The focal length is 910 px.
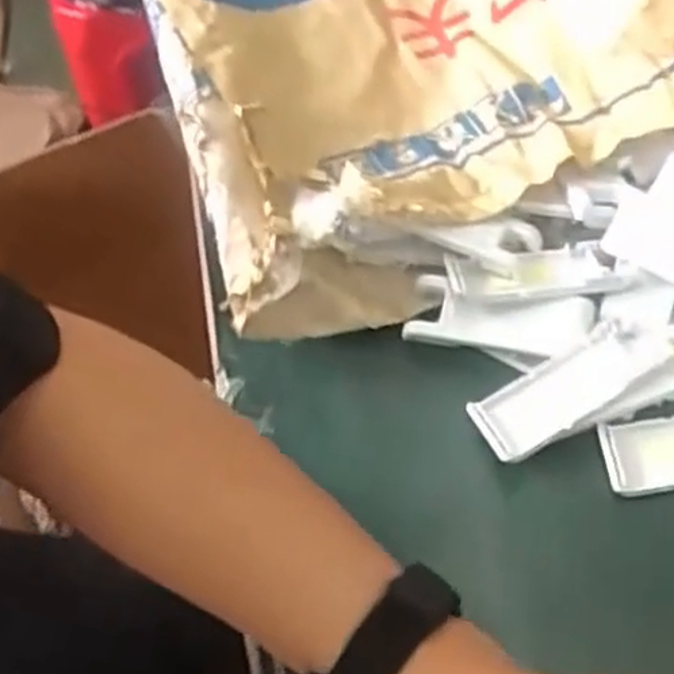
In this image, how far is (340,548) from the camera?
34.6 centimetres

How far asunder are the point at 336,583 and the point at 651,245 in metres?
0.28

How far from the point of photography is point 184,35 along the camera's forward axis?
572mm

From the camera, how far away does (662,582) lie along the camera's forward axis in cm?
44.4

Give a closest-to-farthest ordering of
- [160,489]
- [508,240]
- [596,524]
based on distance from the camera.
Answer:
[160,489] → [596,524] → [508,240]

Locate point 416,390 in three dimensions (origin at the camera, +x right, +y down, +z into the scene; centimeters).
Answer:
(4.4, 2.9, 50.0)

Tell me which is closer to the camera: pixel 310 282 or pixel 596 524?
pixel 596 524

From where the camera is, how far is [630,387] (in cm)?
45.0

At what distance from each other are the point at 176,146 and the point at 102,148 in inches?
3.92

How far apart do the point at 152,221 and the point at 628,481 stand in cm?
80.0

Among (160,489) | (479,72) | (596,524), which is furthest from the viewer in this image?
(479,72)

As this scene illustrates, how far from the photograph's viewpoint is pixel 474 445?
1.558 feet

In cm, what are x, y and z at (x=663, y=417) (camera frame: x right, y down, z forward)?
(17.1, 4.2, 45.8)

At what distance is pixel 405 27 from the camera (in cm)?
62.9

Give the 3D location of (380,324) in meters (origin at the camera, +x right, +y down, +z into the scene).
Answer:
(0.027, -0.008, 0.535)

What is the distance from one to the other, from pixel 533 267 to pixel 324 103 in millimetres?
183

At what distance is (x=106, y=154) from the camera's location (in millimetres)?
1108

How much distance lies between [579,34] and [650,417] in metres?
0.26

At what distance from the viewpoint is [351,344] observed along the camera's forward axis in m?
0.54

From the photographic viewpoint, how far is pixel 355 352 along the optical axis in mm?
535

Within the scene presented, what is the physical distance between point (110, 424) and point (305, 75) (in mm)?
326

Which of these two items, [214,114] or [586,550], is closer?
[586,550]

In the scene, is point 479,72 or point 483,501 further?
point 479,72
